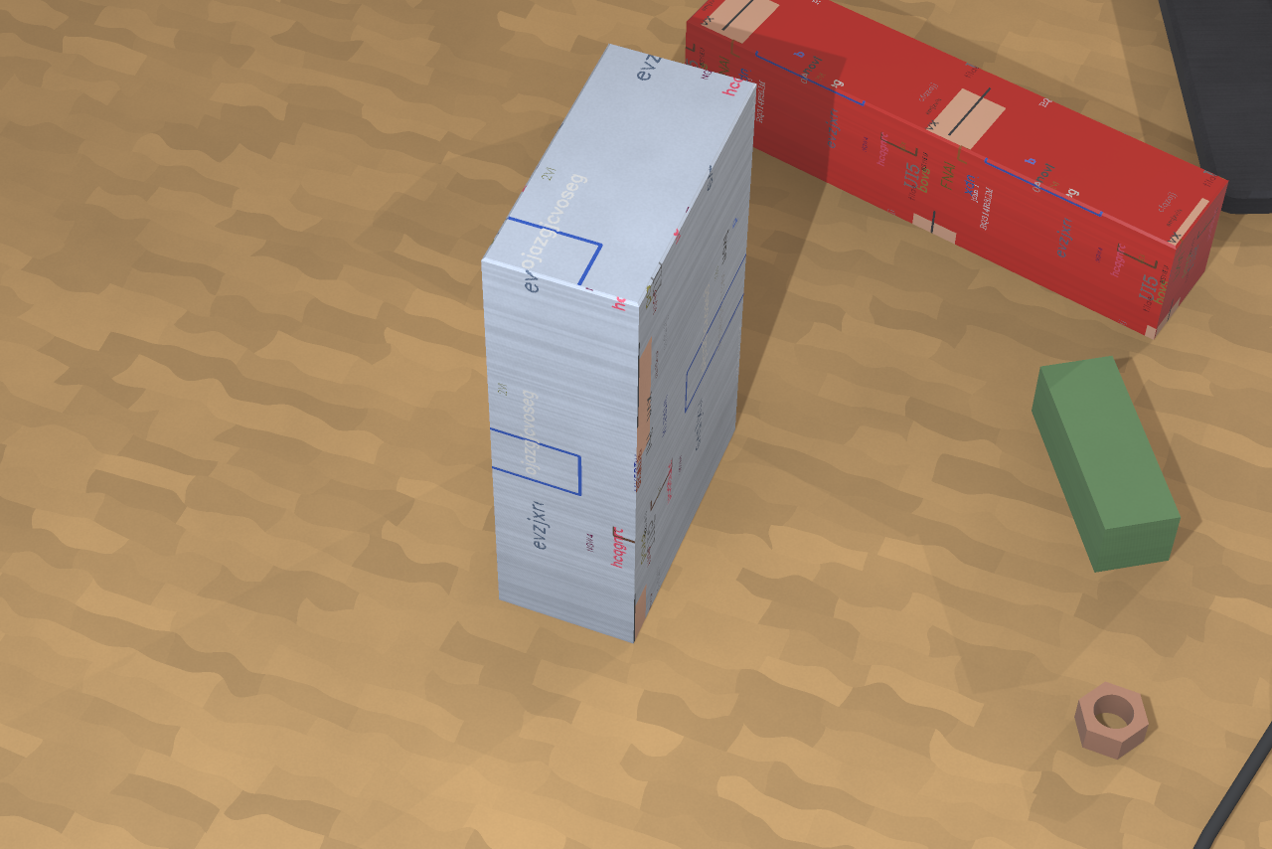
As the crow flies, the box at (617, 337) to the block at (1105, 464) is 20.6cm.
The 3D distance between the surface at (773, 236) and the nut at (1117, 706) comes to 22.7cm.
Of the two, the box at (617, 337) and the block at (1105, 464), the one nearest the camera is the box.
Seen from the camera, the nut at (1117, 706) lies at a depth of 79.8cm.
